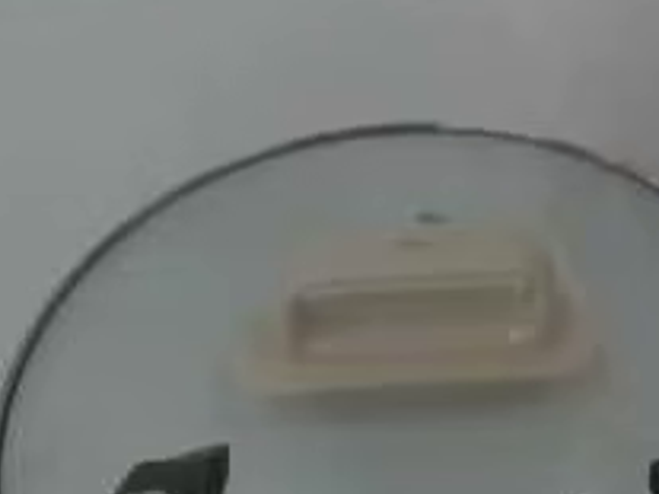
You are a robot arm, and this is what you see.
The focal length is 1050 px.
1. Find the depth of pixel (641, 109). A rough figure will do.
46 cm
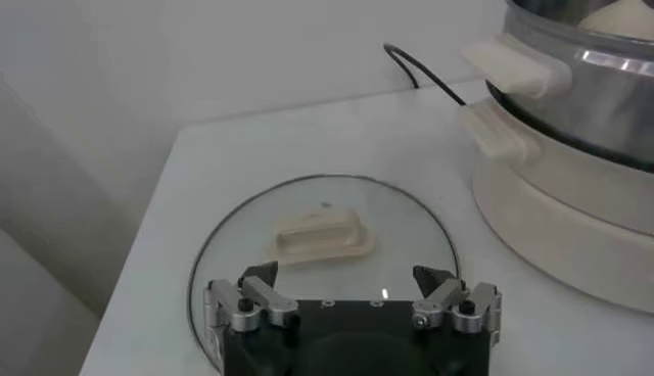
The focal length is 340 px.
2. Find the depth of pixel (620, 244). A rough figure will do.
26 cm
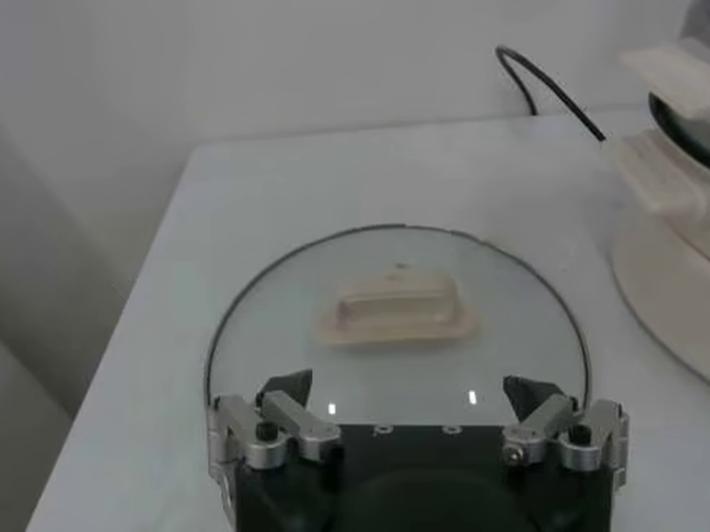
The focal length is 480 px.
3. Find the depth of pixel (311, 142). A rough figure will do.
59 cm
